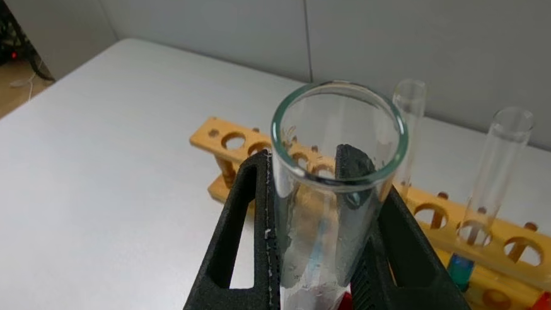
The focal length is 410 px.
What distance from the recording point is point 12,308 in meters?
0.37

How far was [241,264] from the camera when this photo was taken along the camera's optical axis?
374mm

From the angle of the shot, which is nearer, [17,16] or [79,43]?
[79,43]

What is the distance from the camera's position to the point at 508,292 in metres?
0.31

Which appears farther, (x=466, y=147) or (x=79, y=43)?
(x=79, y=43)

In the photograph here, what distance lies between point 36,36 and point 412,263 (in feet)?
3.61

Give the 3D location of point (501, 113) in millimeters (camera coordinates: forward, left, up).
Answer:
(199, -109, 20)

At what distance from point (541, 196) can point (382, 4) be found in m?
0.24

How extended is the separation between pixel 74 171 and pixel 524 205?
49.5 cm

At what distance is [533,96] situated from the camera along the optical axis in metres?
0.40

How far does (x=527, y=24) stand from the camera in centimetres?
36.4

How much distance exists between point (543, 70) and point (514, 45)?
0.120 ft

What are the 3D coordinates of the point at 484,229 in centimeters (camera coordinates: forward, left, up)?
(25.3, -13.0, -4.6)

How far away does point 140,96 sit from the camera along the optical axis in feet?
1.98

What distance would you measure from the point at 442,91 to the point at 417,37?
2.68 inches

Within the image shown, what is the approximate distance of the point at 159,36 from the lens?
2.282ft

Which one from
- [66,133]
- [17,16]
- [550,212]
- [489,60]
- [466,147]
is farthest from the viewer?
[17,16]

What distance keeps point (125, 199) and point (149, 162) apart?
58 mm

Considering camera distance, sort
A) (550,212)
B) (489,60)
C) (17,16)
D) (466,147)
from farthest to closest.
(17,16), (466,147), (489,60), (550,212)

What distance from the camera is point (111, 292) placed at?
37.1cm

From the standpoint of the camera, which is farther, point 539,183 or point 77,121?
point 77,121

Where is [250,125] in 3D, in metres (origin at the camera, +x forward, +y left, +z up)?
(0.520, 0.032, 0.037)

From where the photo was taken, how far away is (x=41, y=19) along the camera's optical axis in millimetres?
903
